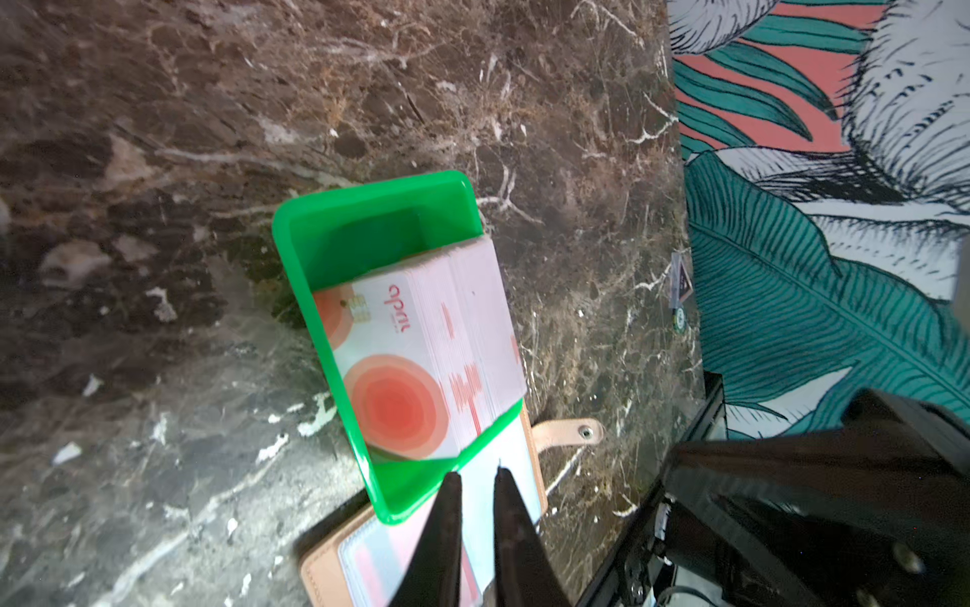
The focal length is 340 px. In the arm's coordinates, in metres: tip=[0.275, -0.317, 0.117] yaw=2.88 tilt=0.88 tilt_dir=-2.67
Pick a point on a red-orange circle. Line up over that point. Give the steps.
Red-orange circle: at (395, 395)
Going straight down, the gripper lands at: (340, 415)
Gap right in the image ≈ 0.012 m
Gap up in the image ≈ 0.013 m
Image right, in the arm's axes = (cos(yaw), sin(yaw)) = (cos(2.88), sin(2.88)) = (-0.966, 0.259)
Image up, in the arm's axes = (-sin(yaw), cos(yaw)) = (-0.259, -0.966)
Move = gap right * image right + gap up * image up = 0.012 * (-0.966, 0.259) + 0.013 * (-0.259, -0.966) = (-0.015, -0.009) m
New position = tip + move = (0.275, -0.317) + (-0.015, -0.009) = (0.260, -0.326) m
Length of the move = sqrt((-0.015)^2 + (-0.009)^2) = 0.017 m
Lined up before the move (within 0.02 m)? 0.017 < 0.02, so yes
